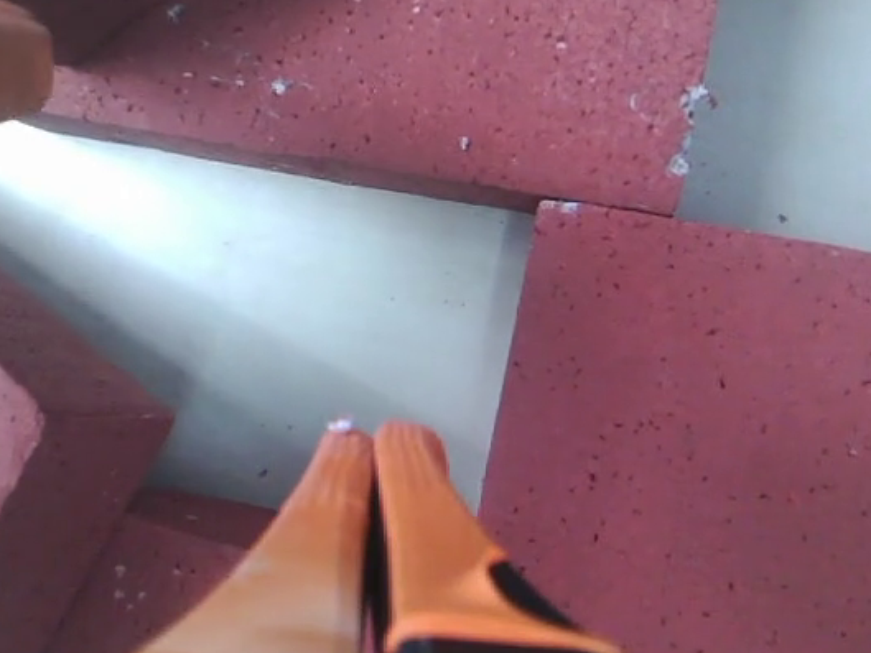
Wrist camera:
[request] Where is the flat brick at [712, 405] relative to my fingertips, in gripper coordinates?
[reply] right by 0.090 m, down by 0.037 m, forward by 0.089 m
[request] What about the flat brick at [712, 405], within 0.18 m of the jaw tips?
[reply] yes
